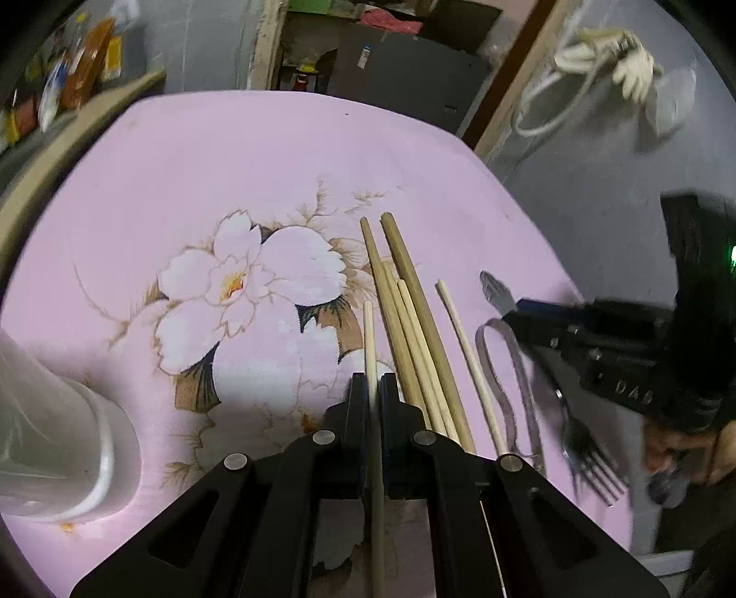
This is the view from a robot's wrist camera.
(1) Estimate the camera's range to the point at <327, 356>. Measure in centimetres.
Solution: 12.5 cm.
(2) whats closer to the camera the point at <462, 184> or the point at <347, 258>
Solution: The point at <347, 258>.
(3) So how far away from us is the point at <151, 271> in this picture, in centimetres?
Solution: 11.6 cm.
